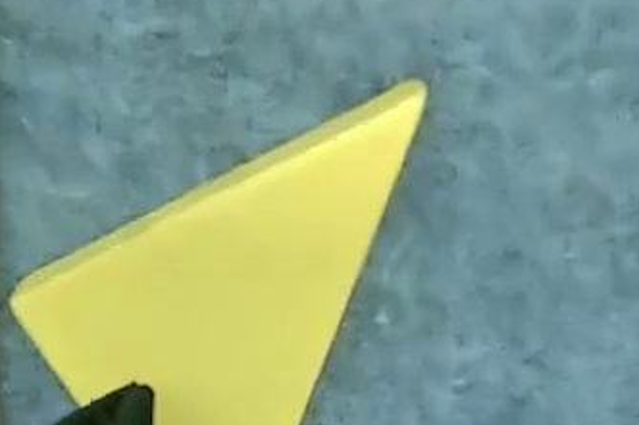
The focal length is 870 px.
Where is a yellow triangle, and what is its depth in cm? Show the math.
Position in the image: (214, 297)
Edge pixels: (85, 248), (330, 345)
Apparent size = sqrt((330 - 85)^2 + (345 - 248)^2) = 264 px
Real size ≈ 4.0 cm
Distance = focal length * real size / apparent size = 870 * 4.0 / 264 = 13.2 cm
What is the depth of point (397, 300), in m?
0.14
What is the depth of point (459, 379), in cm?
14.1
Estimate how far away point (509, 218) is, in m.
0.13
